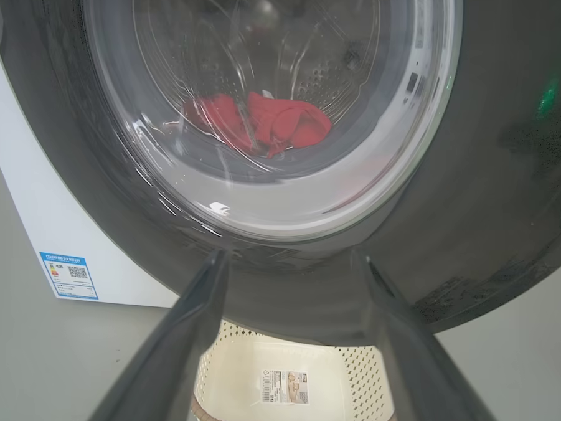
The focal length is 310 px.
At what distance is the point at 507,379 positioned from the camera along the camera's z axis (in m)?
0.62

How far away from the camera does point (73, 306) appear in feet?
1.83

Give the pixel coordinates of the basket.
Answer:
(228, 388)

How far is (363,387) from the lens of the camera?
1.436 feet

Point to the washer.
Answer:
[22, 178]

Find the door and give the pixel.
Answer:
(514, 178)

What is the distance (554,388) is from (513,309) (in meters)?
0.23

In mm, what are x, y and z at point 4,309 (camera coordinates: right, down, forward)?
(-489, 176, 523)

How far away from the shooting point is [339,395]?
1.653 feet

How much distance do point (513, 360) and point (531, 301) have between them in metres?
0.28

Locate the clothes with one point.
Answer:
[277, 122]

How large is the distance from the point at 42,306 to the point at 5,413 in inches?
7.32

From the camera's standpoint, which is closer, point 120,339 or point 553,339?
point 120,339

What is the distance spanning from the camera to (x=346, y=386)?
0.49 metres

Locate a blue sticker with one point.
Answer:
(69, 275)

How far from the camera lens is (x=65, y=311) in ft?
1.80

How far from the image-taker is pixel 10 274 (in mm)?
575

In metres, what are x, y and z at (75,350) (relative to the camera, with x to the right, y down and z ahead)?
(-0.346, 0.237, 0.499)

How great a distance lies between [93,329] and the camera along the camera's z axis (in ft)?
1.75

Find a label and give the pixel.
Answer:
(285, 387)

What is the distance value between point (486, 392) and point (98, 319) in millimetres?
793
